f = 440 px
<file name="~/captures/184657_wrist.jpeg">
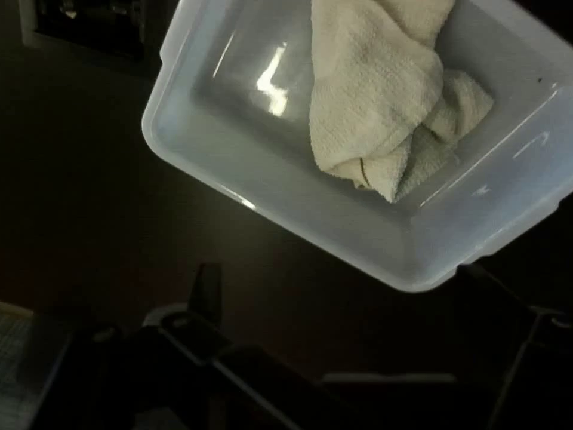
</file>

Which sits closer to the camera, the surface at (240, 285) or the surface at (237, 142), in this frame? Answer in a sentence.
Comparing the surface at (240, 285) with the surface at (237, 142), the nearer to the camera is the surface at (237, 142).
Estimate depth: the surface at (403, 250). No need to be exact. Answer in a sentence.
The distance between the lens and the surface at (403, 250) is 496 mm.
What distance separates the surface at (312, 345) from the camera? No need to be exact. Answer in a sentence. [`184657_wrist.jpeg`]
From the lens, the surface at (312, 345) is about 745 mm away.
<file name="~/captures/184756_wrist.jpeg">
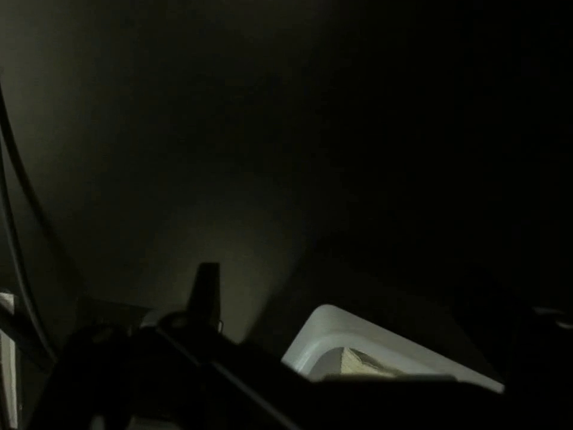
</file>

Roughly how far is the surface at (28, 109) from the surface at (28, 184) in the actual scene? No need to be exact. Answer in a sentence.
The distance separating the surface at (28, 109) and the surface at (28, 184) is roughly 74 mm.
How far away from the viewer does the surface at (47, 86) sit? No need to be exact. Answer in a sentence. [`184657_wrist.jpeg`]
The depth of the surface at (47, 86) is 504 mm.
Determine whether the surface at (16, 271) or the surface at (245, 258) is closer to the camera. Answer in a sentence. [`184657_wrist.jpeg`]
Between the surface at (16, 271) and the surface at (245, 258), the one more in the foreground is the surface at (245, 258).
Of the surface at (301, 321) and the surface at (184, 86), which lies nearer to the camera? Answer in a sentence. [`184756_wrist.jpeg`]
From the camera's viewpoint, the closer of the surface at (301, 321) and the surface at (184, 86) is the surface at (184, 86).
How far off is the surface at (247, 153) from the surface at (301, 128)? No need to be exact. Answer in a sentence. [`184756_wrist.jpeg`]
The distance of the surface at (301, 128) from the surface at (247, 153) is about 56 mm.
